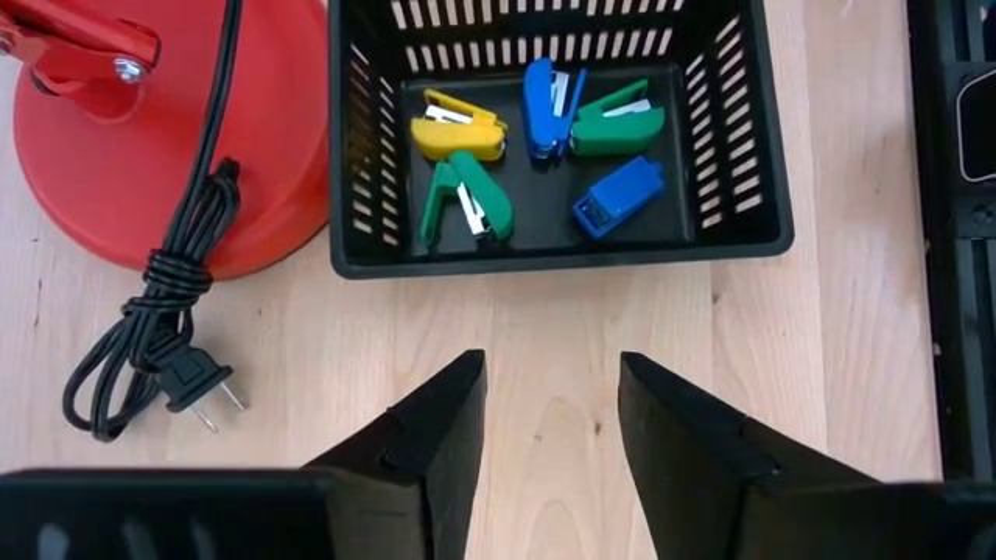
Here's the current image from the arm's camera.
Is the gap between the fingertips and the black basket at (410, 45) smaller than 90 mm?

Nope

